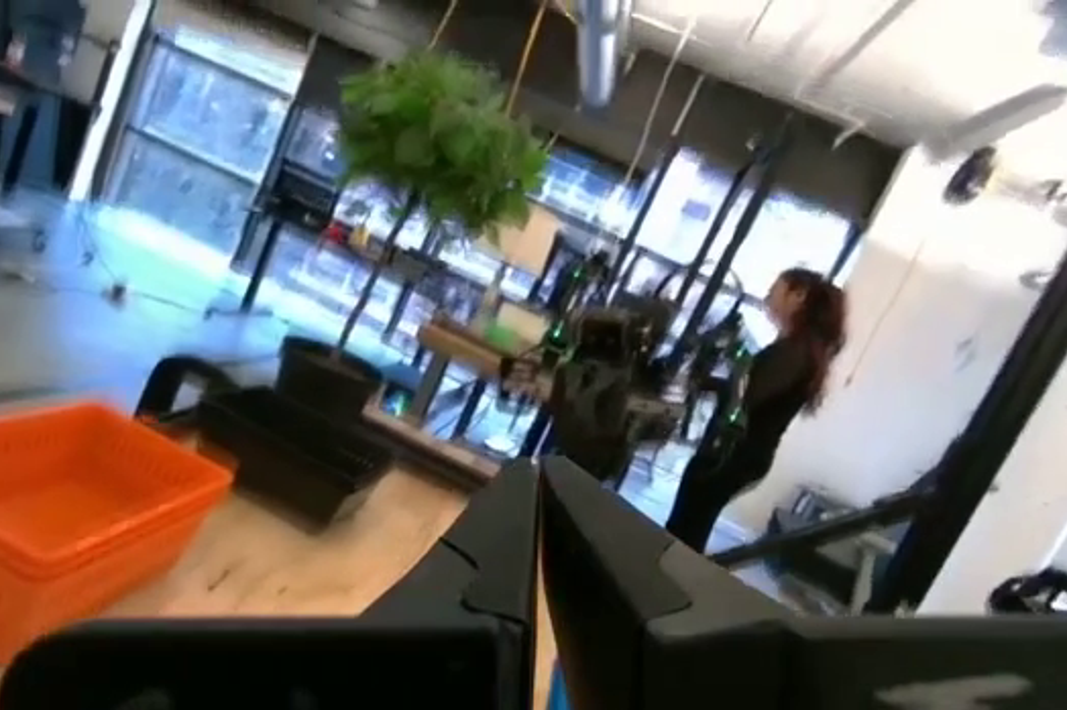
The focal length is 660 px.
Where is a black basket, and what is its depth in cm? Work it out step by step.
Pixel: (298, 456)
Opposite edges: (197, 409), (369, 488)
Span in pixels = √((369 - 197)² + (488 - 409)²) = 189 px
Real span ≈ 16.1 cm
Depth = focal length × real span / span in pixels = 660 × 16.1 / 189 = 56.2 cm
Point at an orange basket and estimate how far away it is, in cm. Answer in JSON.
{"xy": [31, 509], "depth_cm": 39.7}
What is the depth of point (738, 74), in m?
4.25
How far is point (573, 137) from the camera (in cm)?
454.6
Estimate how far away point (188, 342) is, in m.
3.67
